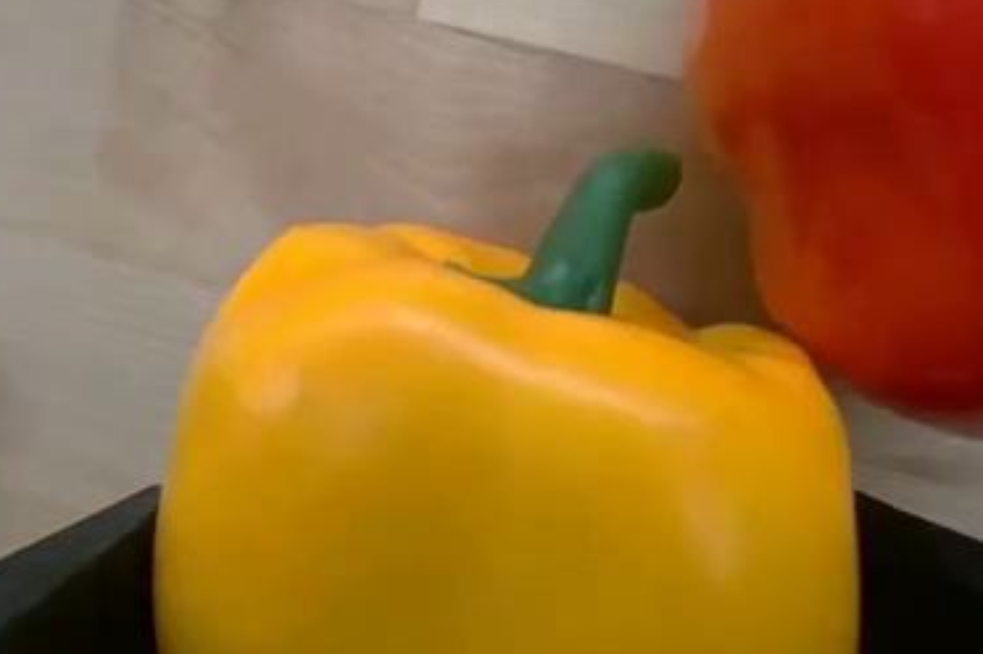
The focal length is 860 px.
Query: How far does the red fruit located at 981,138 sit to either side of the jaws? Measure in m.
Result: Right by 0.036 metres
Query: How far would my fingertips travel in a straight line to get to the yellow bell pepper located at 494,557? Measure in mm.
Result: Around 38 millimetres
